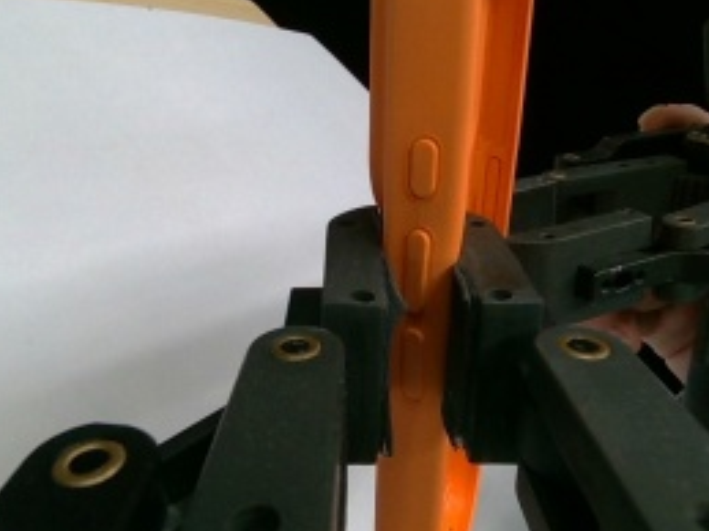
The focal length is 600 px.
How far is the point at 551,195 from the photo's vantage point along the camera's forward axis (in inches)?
6.78

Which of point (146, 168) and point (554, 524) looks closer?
point (554, 524)

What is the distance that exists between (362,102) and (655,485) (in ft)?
1.720

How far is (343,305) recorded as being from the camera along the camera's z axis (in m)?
0.083

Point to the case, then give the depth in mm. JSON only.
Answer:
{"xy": [447, 67], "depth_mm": 84}

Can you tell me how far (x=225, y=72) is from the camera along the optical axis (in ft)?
1.465

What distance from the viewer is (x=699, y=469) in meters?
0.053

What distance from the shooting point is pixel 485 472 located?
0.313 meters

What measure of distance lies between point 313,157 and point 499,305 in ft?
1.208

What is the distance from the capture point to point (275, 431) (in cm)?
6.1

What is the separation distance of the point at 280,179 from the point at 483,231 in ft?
0.990

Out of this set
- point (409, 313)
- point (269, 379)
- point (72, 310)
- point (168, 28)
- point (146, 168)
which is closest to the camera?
point (269, 379)

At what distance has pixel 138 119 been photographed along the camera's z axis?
0.354 metres

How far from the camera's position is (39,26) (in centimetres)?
36.2

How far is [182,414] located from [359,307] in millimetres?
183

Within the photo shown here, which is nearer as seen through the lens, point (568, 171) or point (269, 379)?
point (269, 379)

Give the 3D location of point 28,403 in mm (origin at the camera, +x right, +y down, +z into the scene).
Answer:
(-116, 49, 213)

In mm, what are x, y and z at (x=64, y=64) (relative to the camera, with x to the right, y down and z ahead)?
(-170, -118, 350)
